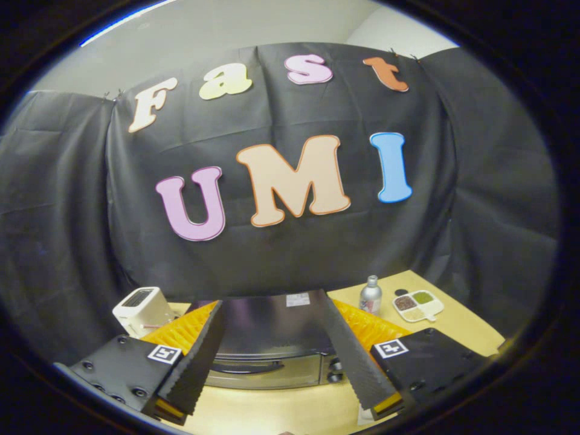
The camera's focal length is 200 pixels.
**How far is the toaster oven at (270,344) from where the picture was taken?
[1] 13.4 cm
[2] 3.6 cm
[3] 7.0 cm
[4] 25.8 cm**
4

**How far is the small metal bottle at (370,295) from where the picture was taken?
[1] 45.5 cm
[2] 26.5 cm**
1

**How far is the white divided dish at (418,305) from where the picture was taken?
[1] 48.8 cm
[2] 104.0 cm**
1

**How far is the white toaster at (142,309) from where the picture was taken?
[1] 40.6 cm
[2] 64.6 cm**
1

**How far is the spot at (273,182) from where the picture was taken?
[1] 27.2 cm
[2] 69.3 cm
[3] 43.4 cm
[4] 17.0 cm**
2

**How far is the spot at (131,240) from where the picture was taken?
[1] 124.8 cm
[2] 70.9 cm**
2

